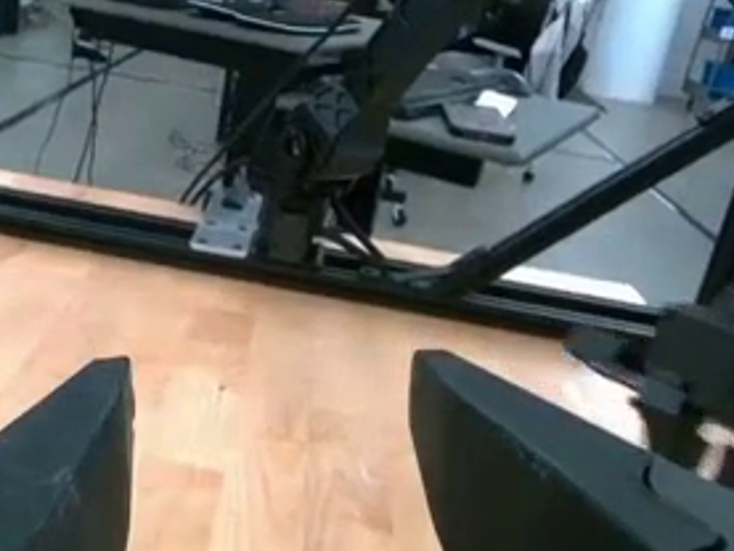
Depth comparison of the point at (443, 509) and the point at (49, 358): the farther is the point at (49, 358).
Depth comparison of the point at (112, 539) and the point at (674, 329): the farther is the point at (674, 329).
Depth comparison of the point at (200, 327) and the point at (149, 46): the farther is the point at (149, 46).
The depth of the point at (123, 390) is 9.3 cm.
